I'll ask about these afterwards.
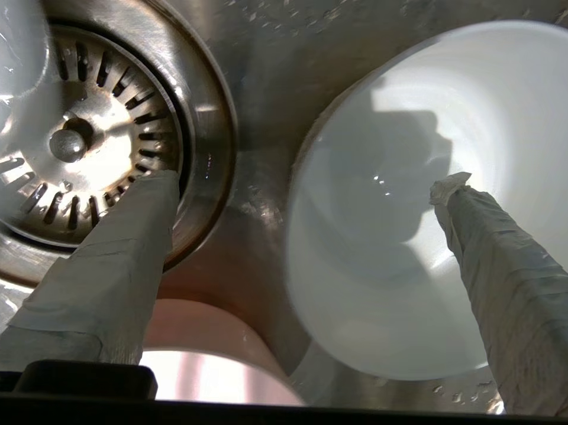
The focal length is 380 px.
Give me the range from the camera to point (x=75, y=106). 15.8 cm
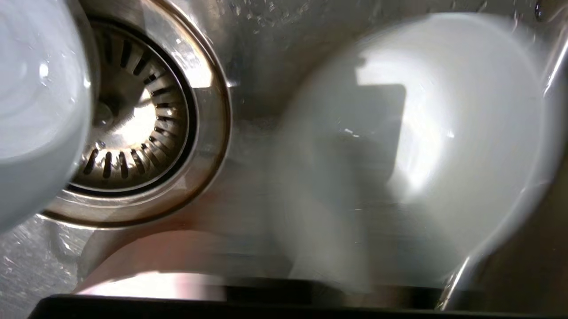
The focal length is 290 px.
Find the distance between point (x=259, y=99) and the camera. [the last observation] 17.8 cm
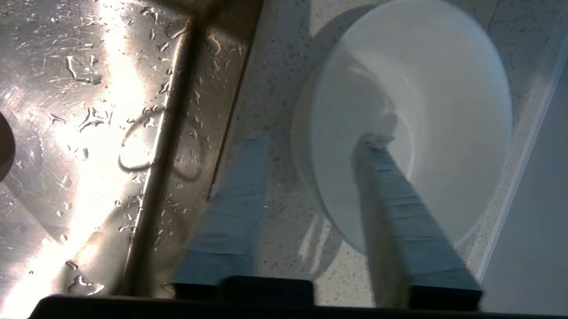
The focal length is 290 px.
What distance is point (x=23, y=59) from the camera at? 27.9 cm
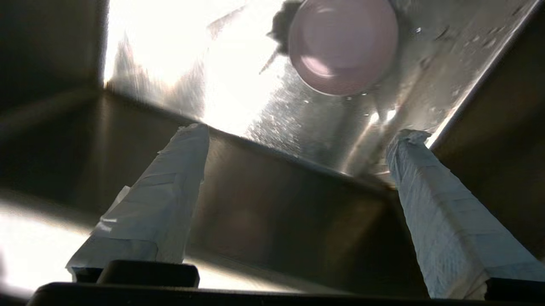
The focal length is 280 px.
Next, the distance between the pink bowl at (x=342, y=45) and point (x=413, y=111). 14.0 cm
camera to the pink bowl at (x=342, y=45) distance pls 35.7 cm
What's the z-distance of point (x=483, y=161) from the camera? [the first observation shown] 18.9 cm
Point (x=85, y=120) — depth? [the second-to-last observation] 30.4 cm
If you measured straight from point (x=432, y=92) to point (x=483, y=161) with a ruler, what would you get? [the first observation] 4.6 cm
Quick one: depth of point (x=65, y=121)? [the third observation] 29.7 cm
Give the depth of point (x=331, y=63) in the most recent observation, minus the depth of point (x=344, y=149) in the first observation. 17.7 cm
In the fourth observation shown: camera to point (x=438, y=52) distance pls 36.1 cm
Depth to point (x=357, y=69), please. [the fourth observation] 36.2 cm
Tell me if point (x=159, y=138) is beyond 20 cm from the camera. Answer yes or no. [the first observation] no
